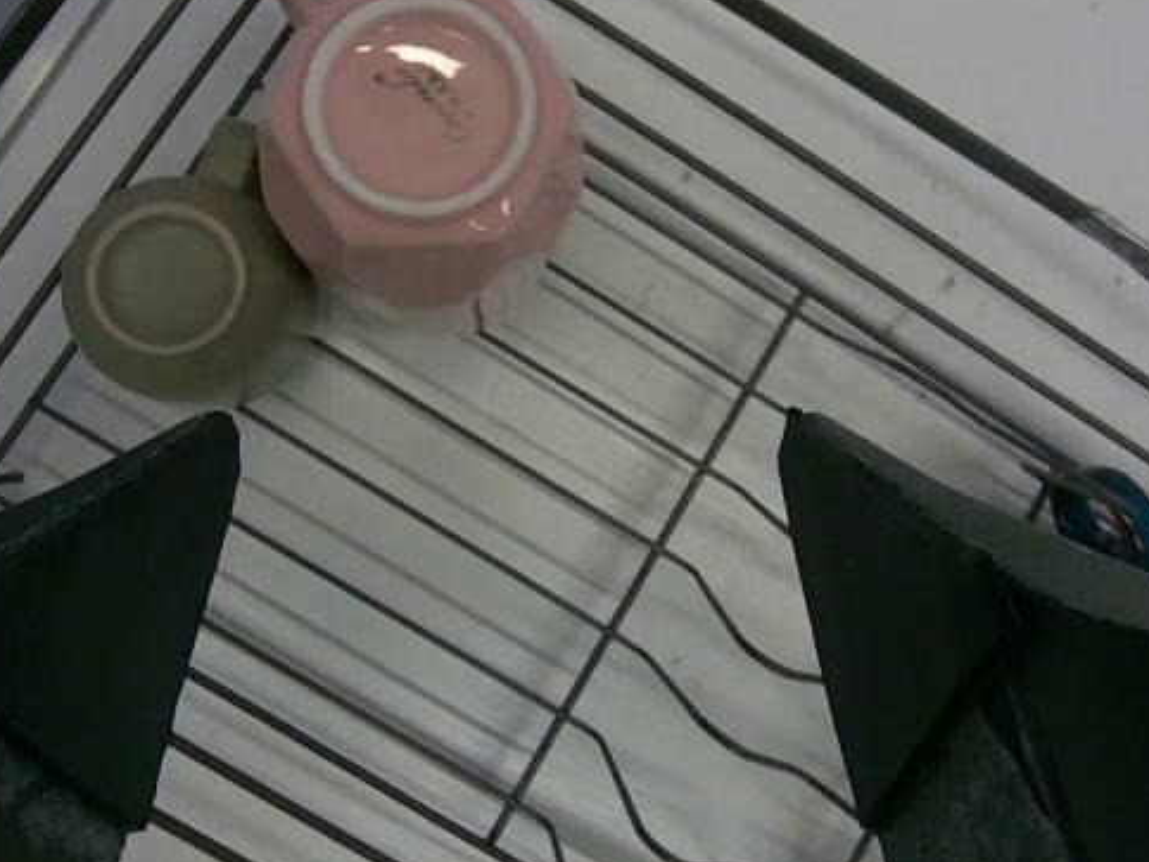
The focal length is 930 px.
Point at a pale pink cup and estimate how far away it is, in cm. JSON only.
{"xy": [423, 146], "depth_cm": 18.8}
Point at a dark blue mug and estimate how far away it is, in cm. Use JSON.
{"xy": [1140, 540], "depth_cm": 26.9}
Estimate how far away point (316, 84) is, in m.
0.19
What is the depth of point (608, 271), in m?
0.33
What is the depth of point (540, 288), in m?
0.32
